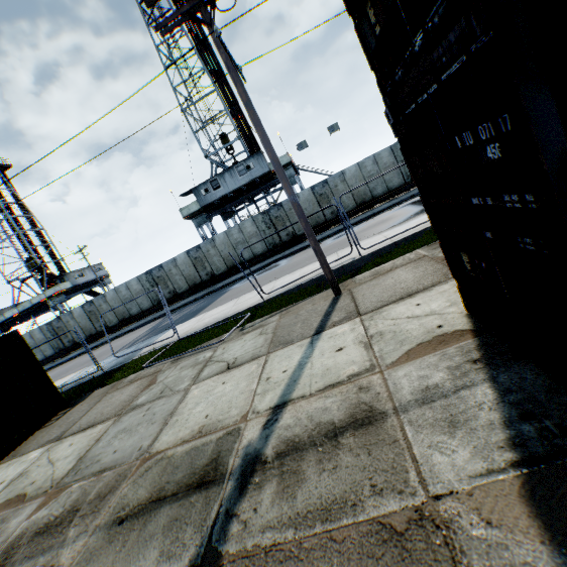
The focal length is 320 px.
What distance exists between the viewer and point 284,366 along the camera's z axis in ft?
19.2

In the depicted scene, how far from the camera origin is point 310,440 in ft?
12.3

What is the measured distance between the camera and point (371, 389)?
13.4 ft

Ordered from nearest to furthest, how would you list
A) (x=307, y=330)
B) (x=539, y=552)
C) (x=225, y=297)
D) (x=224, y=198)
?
(x=539, y=552) → (x=307, y=330) → (x=225, y=297) → (x=224, y=198)

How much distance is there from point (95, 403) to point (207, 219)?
22.5m

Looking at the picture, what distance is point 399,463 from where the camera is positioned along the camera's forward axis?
9.61 feet

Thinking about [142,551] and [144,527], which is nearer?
[142,551]

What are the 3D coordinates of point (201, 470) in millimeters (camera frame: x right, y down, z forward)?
(-1049, 2378, 4158)

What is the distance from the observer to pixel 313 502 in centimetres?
296

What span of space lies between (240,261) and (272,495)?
2279 cm

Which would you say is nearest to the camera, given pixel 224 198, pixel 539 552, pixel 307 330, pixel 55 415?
pixel 539 552

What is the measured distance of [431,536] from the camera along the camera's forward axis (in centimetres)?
229

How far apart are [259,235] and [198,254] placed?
5.26m

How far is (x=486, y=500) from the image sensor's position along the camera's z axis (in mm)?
2330

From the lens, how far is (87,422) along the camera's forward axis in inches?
323

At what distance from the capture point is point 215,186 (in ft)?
91.1

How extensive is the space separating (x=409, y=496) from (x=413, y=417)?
872mm

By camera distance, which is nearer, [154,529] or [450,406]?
[450,406]

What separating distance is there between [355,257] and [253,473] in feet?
28.4

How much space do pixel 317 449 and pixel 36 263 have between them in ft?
170

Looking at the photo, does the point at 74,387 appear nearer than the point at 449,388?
No

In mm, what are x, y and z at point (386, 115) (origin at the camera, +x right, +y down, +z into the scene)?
(1332, -2170, 4130)

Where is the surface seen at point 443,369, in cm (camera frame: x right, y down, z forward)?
(185, 99, 380)
